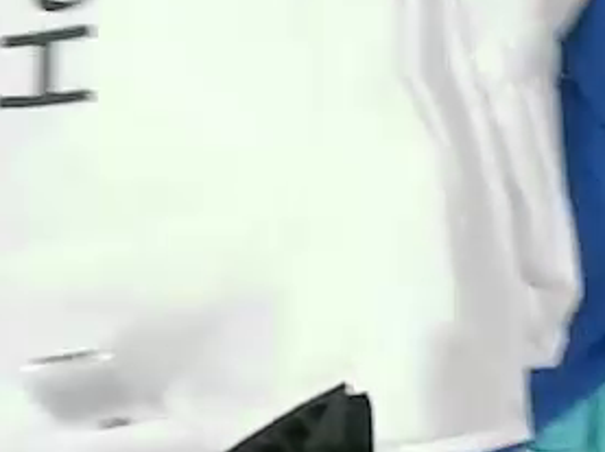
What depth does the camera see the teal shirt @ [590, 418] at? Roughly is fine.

21 cm.

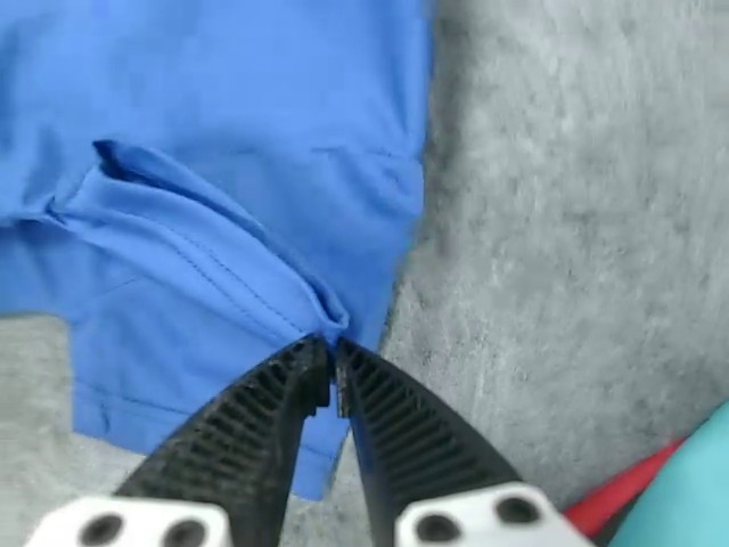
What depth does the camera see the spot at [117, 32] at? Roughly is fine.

19 cm.

